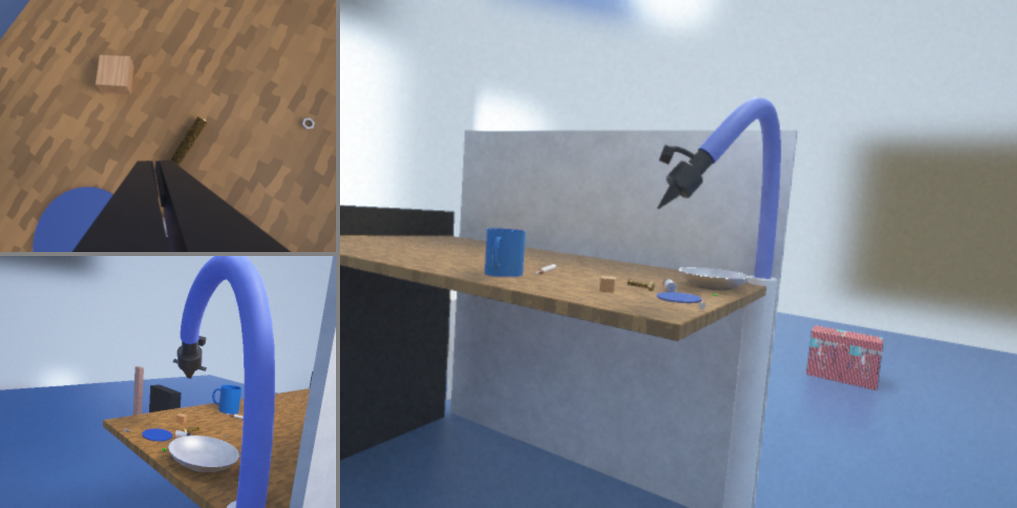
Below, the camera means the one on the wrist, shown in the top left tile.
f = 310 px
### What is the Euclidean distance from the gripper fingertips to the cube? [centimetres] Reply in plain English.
Distance from the fingertips to the cube: 20.0 centimeters.

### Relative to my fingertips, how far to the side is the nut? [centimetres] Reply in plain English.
Measured sideways from the fingers, the position of the nut is 16.5 centimeters right.

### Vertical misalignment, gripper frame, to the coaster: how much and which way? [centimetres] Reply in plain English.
In the end effector frame, the vertical misalignment between the approach axis and the coaster is 15.9 centimeters down.

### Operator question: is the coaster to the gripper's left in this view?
yes

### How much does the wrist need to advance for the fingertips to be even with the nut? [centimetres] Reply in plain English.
The approach depth from the fingertips to the nut is about 16.7 centimeters.

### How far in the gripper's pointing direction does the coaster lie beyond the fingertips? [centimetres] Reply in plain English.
The forward offset of the coaster from the gripper's fingertips along the tool axis is 14.0 centimeters.

